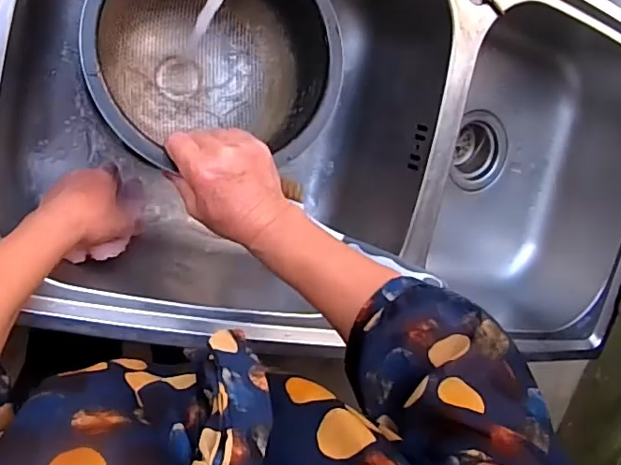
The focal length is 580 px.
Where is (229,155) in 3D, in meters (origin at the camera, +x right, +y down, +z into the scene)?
(-0.060, -0.057, 0.425)

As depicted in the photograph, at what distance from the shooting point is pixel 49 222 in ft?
1.330

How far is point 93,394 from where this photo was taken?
28.7 centimetres

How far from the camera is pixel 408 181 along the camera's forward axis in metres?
0.566

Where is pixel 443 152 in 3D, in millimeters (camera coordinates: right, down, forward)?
(131, -74, 547)

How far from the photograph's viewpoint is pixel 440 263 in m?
0.798

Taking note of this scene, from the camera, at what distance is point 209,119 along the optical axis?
1.981ft

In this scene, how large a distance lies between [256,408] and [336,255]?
0.165m

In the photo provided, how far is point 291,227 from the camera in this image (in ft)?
1.422

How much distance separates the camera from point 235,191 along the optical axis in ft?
1.402

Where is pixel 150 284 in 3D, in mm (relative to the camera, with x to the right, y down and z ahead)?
(-165, 55, 586)

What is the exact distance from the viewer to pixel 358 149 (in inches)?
25.58

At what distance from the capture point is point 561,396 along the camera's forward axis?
180.9 centimetres
